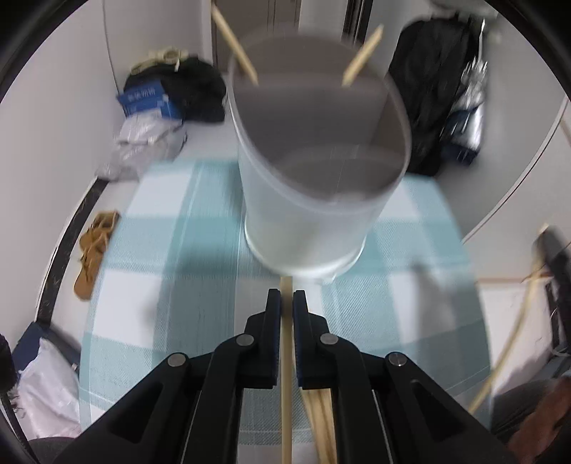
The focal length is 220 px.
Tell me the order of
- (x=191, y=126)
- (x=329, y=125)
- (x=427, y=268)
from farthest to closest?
(x=191, y=126)
(x=427, y=268)
(x=329, y=125)

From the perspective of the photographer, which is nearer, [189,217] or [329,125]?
[329,125]

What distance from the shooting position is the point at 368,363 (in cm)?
7.1

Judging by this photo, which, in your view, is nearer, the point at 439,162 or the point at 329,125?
the point at 329,125

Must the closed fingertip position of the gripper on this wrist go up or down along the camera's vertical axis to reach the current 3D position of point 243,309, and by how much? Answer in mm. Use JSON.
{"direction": "down", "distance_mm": 22}

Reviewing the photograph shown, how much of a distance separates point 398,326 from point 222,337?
0.519 ft

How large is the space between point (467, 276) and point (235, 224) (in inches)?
11.59

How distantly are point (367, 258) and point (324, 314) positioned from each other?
0.076m

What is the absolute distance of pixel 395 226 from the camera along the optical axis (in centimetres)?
24.2

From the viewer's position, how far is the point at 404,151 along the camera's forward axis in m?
0.122

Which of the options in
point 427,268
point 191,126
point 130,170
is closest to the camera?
point 427,268

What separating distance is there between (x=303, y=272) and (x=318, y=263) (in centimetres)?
1.8

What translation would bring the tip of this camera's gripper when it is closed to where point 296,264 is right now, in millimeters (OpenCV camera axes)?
(10, -17, 51)

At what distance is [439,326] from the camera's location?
0.579 feet

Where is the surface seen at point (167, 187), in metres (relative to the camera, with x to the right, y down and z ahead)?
(-0.151, -0.072, 0.247)

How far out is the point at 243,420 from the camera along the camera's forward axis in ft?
0.418

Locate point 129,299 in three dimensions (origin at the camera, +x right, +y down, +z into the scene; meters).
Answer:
(-0.150, 0.054, 0.168)

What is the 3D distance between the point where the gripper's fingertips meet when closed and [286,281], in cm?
1.3

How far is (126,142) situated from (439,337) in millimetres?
1292

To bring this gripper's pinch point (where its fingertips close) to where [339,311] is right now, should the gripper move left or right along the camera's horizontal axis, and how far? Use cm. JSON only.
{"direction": "right", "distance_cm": 4.8}

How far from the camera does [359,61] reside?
0.115m

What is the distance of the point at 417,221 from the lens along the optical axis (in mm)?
250

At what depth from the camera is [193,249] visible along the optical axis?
8.10 inches

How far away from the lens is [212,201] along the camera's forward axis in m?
0.241

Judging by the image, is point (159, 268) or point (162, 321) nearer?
point (162, 321)

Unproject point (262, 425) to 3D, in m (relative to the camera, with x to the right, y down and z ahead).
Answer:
(-0.017, 0.141, 0.126)

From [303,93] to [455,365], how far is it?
0.281 meters
